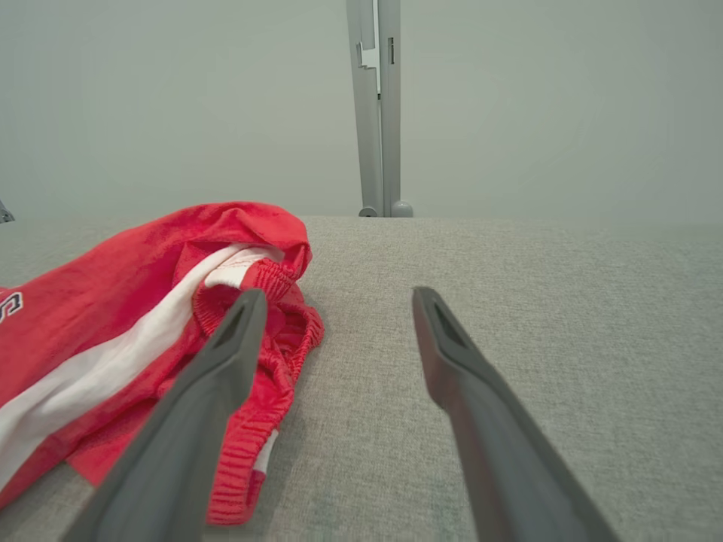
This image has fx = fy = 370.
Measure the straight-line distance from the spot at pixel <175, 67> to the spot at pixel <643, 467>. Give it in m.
0.756
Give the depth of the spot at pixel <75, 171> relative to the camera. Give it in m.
0.766
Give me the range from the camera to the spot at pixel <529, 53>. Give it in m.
0.520
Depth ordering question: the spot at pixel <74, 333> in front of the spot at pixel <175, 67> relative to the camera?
yes
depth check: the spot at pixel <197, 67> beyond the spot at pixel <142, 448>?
yes
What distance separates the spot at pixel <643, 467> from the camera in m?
0.161
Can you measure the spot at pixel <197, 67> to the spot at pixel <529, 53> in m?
0.511
